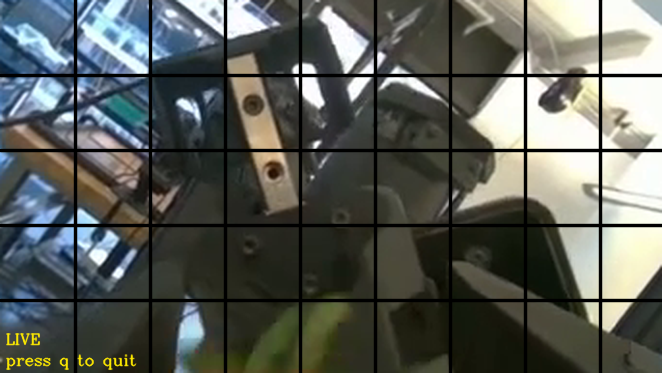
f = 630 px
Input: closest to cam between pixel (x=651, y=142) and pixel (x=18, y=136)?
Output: pixel (x=18, y=136)
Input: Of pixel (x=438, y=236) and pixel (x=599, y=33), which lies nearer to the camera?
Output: pixel (x=438, y=236)
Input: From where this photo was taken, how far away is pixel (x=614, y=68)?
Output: approx. 4.12 m
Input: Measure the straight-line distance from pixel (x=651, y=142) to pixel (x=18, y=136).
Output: approx. 3.99 m
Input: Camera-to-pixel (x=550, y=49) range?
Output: approx. 4.37 m
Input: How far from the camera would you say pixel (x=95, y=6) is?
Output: approx. 4.17 m
